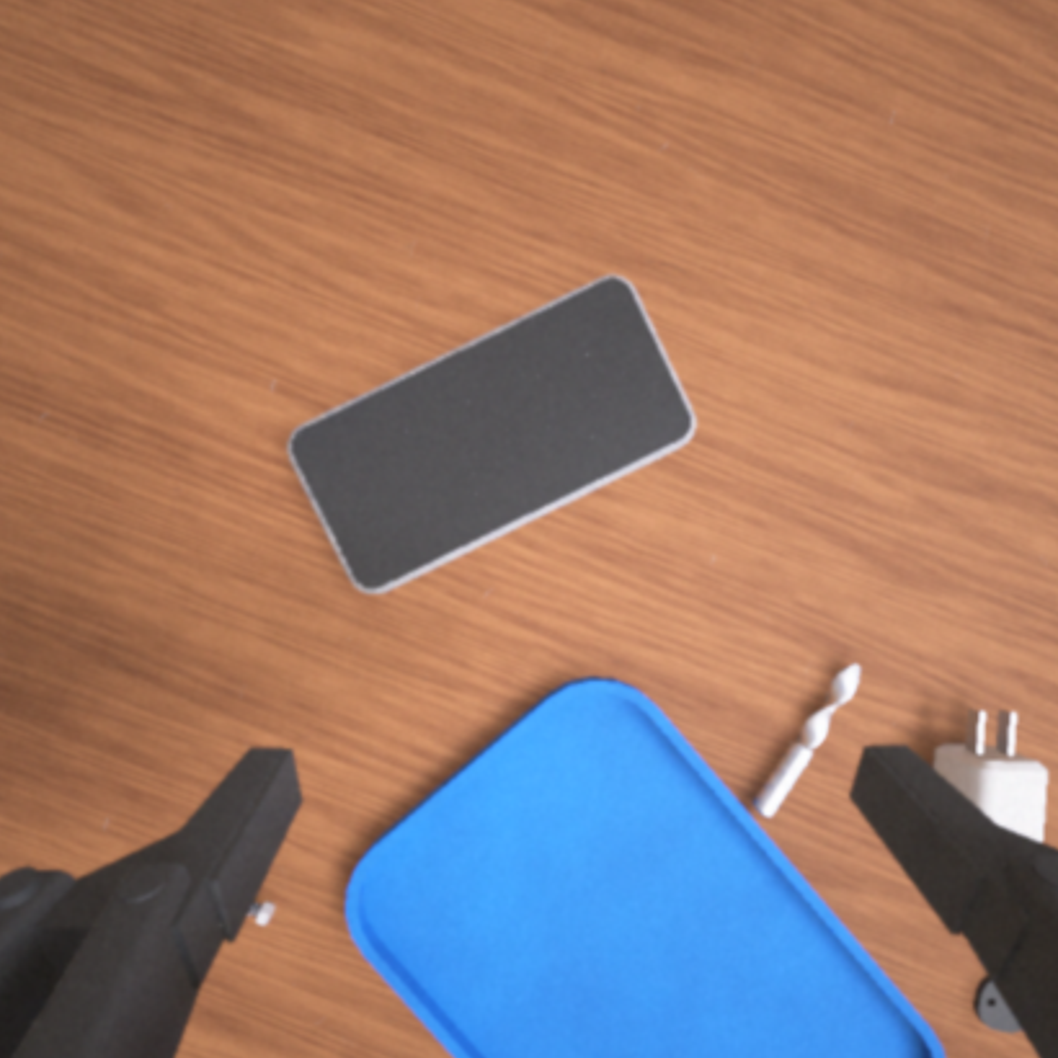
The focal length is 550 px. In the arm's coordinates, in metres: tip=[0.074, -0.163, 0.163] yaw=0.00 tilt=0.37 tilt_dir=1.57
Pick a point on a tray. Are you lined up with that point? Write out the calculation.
Tray: at (646, 987)
Going straight down, the gripper lands at: (542, 653)
Error right in the picture ≈ 0.045 m
Error up in the picture ≈ -0.144 m
Picture right, in the arm's axes = (cos(yaw), sin(yaw)) = (cos(0.00), sin(0.00)) = (1.000, 0.000)
Picture up, in the arm's axes = (-sin(yaw), cos(yaw)) = (0.000, 1.000)
Move = error right · picture right + error up · picture up = 0.045 · (1.000, 0.000) + (-0.144) · (0.000, 1.000) = (0.045, -0.144) m
Goal = tip + move = (0.074, -0.163) + (0.045, -0.144) = (0.119, -0.307) m
Length of the move = √(0.045² + (-0.144)²) = 0.151 m
Lined up (within 0.02 m)? 0.151 ≥ 0.02, so no
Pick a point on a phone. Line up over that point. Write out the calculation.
Phone: at (491, 434)
Going straight down, the gripper lands at: (542, 653)
Error right in the picture ≈ -0.022 m
Error up in the picture ≈ 0.091 m
Picture right, in the arm's axes = (cos(yaw), sin(yaw)) = (cos(0.00), sin(0.00)) = (1.000, 0.000)
Picture up, in the arm's axes = (-sin(yaw), cos(yaw)) = (0.000, 1.000)
Move = error right · picture right + error up · picture up = -0.022 · (1.000, 0.000) + 0.091 · (0.000, 1.000) = (-0.022, 0.091) m
Goal = tip + move = (0.074, -0.163) + (-0.022, 0.091) = (0.052, -0.072) m
Length of the move = √((-0.022)² + 0.091²) = 0.094 m
Lined up already (within 0.02 m)? 0.094 ≥ 0.02, so no
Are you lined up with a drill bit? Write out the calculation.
Drill bit: at (803, 744)
Going straight down, the gripper lands at: (542, 653)
Error right in the picture ≈ 0.110 m
Error up in the picture ≈ -0.037 m
Picture right, in the arm's axes = (cos(yaw), sin(yaw)) = (cos(0.00), sin(0.00)) = (1.000, 0.000)
Picture up, in the arm's axes = (-sin(yaw), cos(yaw)) = (0.000, 1.000)
Move = error right · picture right + error up · picture up = 0.110 · (1.000, 0.000) + (-0.037) · (0.000, 1.000) = (0.110, -0.037) m
Goal = tip + move = (0.074, -0.163) + (0.110, -0.037) = (0.184, -0.200) m
Length of the move = √(0.110² + (-0.037)²) = 0.116 m
Lined up (within 0.02 m)? 0.116 ≥ 0.02, so no
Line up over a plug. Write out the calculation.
Plug: at (997, 775)
Going straight down, the gripper lands at: (542, 653)
Error right in the picture ≈ 0.174 m
Error up in the picture ≈ -0.043 m
Picture right, in the arm's axes = (cos(yaw), sin(yaw)) = (cos(0.00), sin(0.00)) = (1.000, 0.000)
Picture up, in the arm's axes = (-sin(yaw), cos(yaw)) = (0.000, 1.000)
Move = error right · picture right + error up · picture up = 0.174 · (1.000, 0.000) + (-0.043) · (0.000, 1.000) = (0.174, -0.043) m
Goal = tip + move = (0.074, -0.163) + (0.174, -0.043) = (0.248, -0.206) m
Length of the move = √(0.174² + (-0.043)²) = 0.179 m
Lined up already (within 0.02 m)? 0.179 ≥ 0.02, so no
